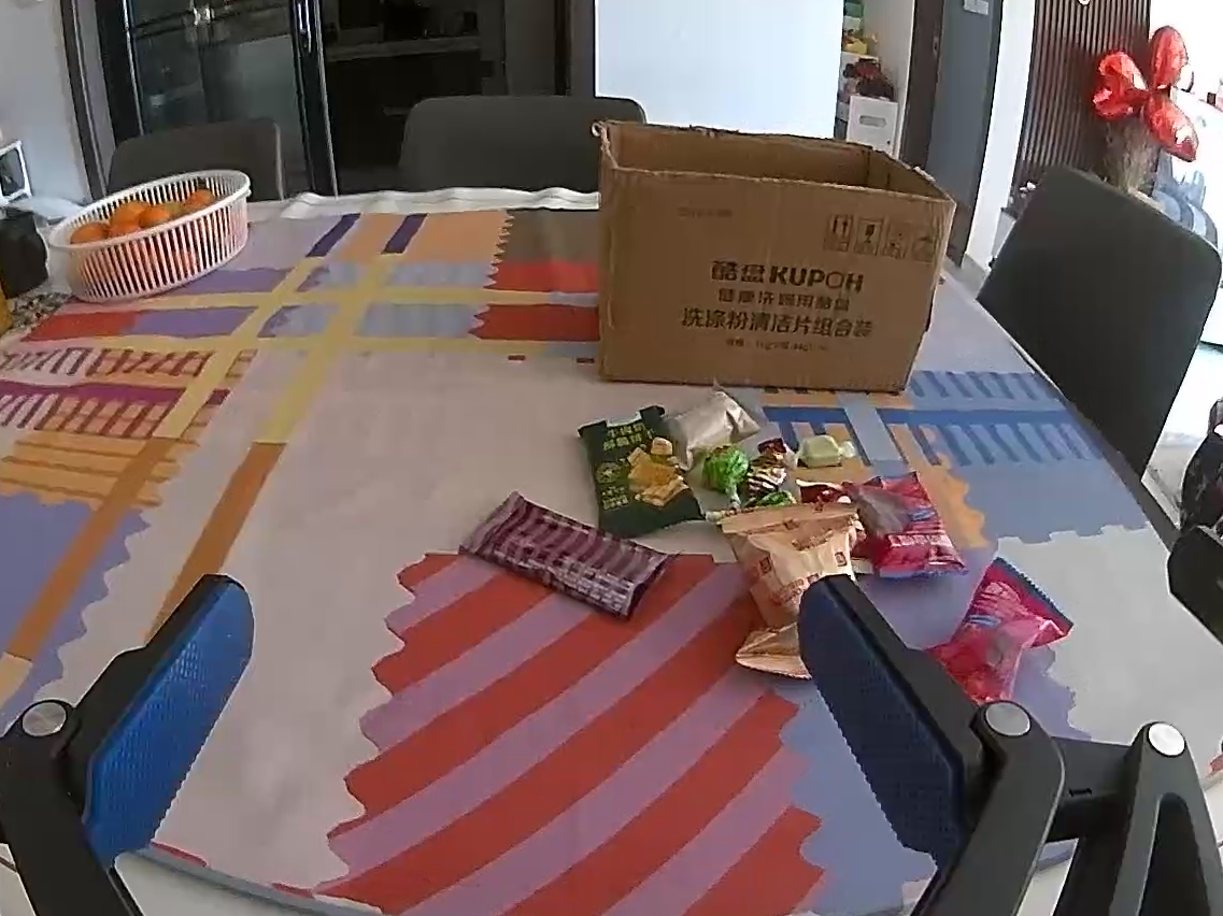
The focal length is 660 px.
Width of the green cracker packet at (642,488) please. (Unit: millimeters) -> 45 millimeters, roughly.
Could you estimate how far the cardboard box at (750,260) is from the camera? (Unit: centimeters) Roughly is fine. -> About 39 centimeters from the camera.
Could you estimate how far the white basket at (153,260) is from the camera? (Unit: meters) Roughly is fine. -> Estimated at 0.61 meters.
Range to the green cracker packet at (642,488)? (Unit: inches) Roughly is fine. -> Estimated at 14 inches.
